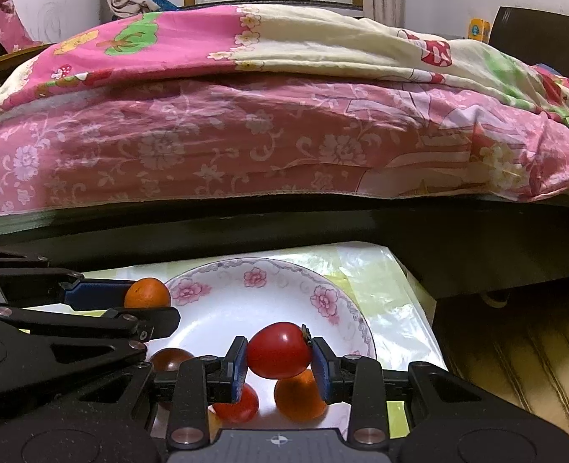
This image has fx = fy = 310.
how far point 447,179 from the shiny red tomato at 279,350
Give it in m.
0.270

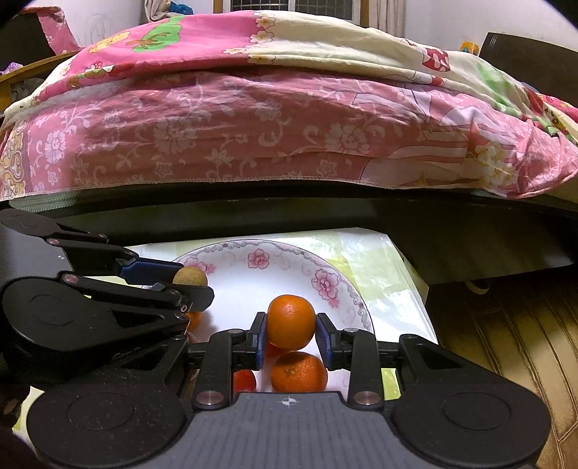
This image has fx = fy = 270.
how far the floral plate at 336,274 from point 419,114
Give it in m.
0.185

